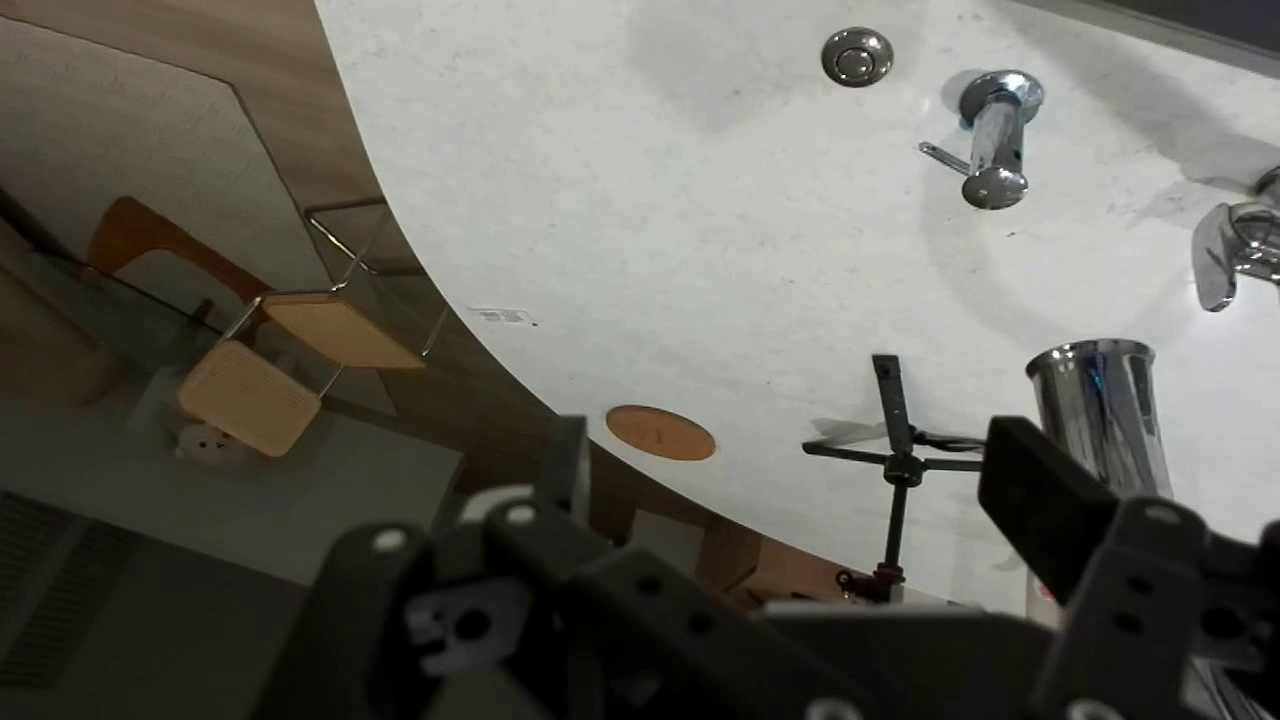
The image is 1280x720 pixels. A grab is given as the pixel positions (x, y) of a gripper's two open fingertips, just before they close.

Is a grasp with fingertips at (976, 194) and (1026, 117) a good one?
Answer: Yes

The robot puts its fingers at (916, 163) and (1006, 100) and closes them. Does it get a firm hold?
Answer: No

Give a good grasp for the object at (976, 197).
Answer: [[947, 157], [1048, 154]]

